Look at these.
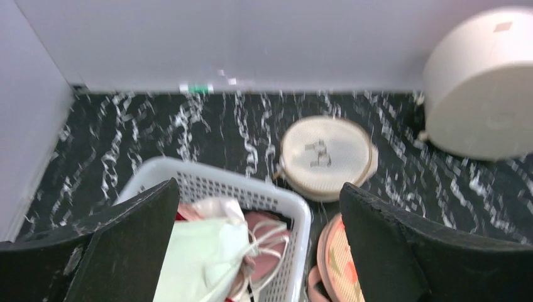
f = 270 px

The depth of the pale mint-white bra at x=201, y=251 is 341 mm.
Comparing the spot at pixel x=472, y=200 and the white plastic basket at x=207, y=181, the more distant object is the spot at pixel x=472, y=200.
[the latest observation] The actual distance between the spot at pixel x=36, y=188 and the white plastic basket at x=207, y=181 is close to 328 mm.
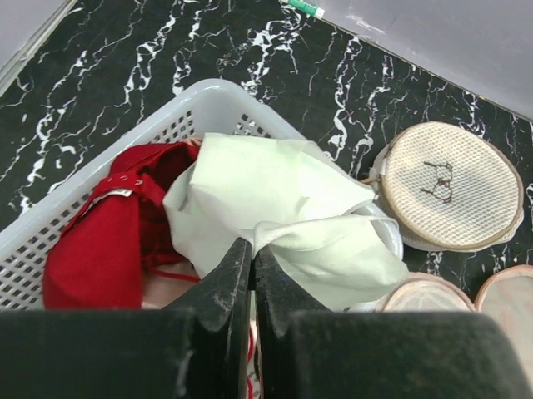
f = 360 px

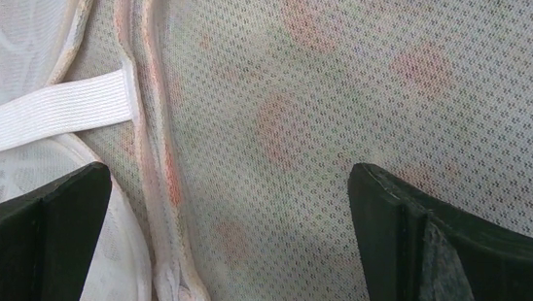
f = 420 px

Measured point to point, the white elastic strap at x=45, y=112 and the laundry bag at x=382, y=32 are 145 mm apart.
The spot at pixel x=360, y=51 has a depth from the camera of 155 mm.
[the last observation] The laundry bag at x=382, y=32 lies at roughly 151 mm from the camera.
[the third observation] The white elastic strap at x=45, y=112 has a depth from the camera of 182 mm.
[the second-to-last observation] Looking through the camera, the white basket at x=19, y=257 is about 277 mm away.
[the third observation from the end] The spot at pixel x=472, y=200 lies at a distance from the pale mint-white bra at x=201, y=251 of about 540 mm.
